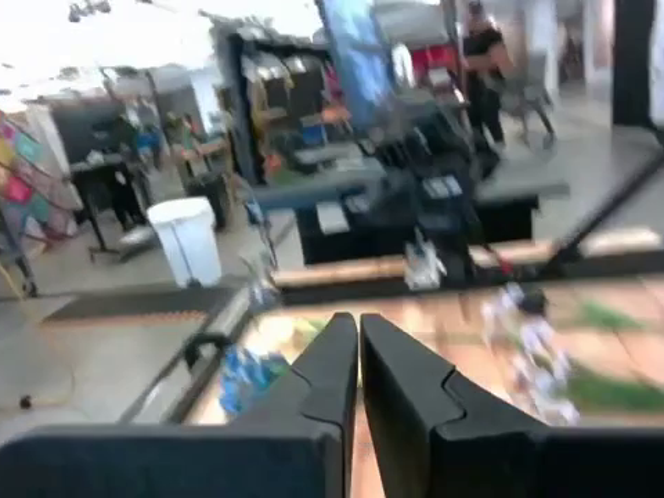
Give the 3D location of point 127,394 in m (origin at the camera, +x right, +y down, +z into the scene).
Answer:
(-0.985, 0.703, 2.112)

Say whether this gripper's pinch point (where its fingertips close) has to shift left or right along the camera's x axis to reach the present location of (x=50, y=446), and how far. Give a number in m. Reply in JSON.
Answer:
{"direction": "left", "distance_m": 0.029}

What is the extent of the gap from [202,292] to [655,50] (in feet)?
13.58

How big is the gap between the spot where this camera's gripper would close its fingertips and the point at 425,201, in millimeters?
475

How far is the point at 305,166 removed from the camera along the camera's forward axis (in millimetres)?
1242

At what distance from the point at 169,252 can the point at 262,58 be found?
7.710 feet

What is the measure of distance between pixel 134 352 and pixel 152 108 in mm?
3152

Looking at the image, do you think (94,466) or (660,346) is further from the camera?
(660,346)

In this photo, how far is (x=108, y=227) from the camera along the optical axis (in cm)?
484.1

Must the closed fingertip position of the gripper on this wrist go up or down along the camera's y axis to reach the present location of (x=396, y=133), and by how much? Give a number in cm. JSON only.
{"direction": "up", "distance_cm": 16.9}

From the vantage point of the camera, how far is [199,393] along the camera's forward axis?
60.4cm

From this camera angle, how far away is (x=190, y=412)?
572 mm

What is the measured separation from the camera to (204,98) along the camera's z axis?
4922 millimetres

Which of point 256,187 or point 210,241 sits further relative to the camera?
point 210,241

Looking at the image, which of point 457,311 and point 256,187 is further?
point 256,187

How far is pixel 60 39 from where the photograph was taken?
453.7 cm

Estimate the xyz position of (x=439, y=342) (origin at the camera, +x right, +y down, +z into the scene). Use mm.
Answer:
(148, 130, 627)

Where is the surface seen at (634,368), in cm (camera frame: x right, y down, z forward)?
(34.0, 13.5, 51.0)

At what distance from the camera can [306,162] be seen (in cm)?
125.7

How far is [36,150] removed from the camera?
16.471 ft

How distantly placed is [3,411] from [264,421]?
9.099ft

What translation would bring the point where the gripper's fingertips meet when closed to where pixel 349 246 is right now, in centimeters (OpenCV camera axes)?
(4.8, -2.7, 135.5)

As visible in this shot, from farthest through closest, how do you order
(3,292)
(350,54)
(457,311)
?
(3,292)
(350,54)
(457,311)

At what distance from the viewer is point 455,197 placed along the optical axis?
0.56m

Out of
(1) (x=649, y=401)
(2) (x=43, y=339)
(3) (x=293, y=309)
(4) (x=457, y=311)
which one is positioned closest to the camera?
(1) (x=649, y=401)

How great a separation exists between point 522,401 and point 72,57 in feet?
18.23

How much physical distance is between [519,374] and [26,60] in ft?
18.92
